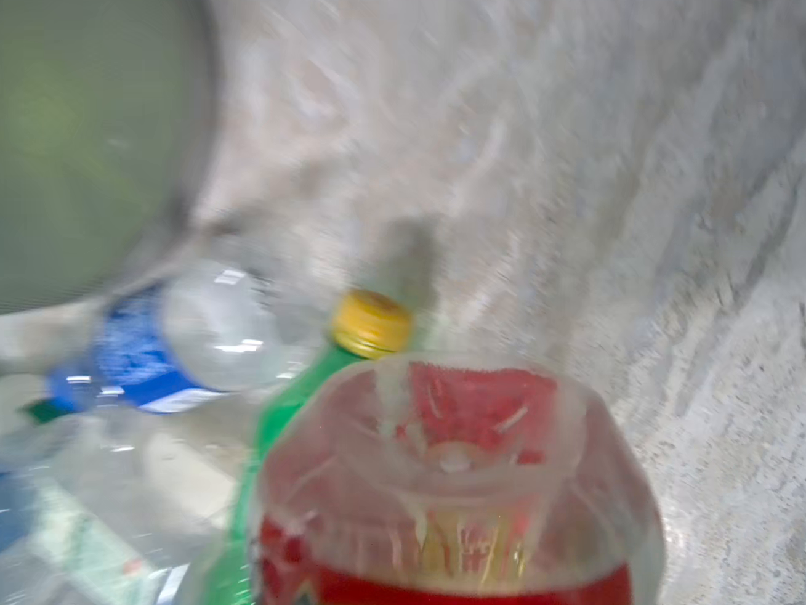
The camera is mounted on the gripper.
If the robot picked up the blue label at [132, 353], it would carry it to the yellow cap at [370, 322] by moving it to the right in the frame.
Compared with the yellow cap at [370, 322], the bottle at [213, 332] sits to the left in the photo.
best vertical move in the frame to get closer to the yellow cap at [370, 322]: up
